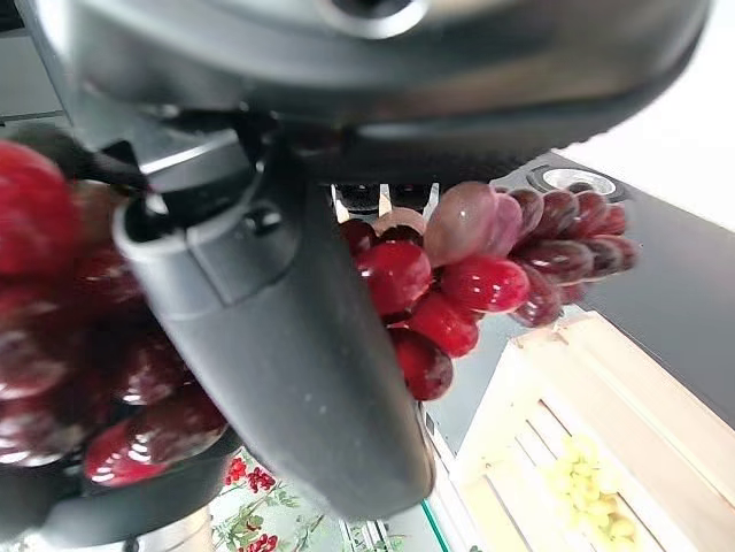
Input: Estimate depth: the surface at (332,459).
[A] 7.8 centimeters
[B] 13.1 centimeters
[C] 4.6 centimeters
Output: A
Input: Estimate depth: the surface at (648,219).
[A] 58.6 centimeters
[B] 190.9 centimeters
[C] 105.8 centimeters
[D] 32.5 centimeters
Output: A
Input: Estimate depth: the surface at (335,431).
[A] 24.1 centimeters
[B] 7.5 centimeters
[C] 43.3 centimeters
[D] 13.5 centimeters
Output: B
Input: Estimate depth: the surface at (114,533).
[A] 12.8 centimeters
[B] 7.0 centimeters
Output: A
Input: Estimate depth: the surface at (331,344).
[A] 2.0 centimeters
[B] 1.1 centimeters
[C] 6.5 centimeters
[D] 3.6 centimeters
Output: C
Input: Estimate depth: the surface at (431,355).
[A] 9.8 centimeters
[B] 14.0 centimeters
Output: A
